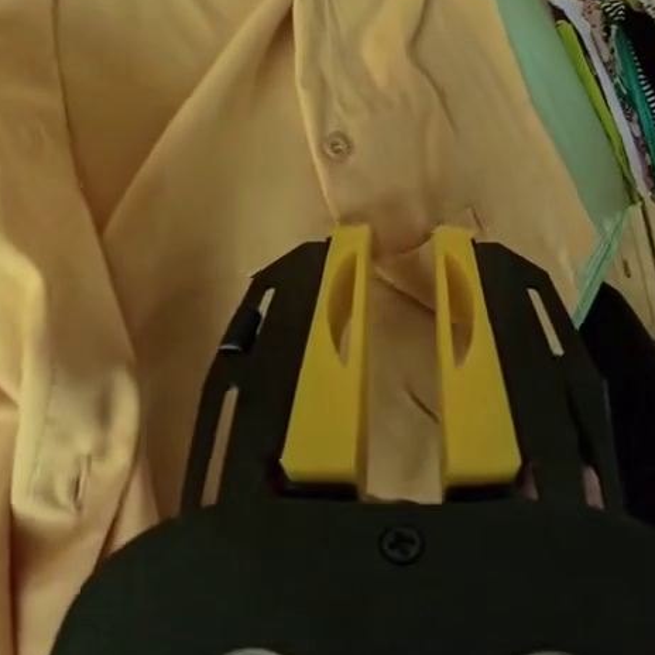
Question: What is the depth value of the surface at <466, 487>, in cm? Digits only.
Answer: 6.5

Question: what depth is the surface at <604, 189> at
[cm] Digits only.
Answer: 36.2

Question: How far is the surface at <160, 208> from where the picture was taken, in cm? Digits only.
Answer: 11.9

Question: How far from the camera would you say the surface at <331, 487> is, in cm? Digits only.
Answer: 6.9

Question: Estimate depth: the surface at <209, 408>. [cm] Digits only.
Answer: 8.1

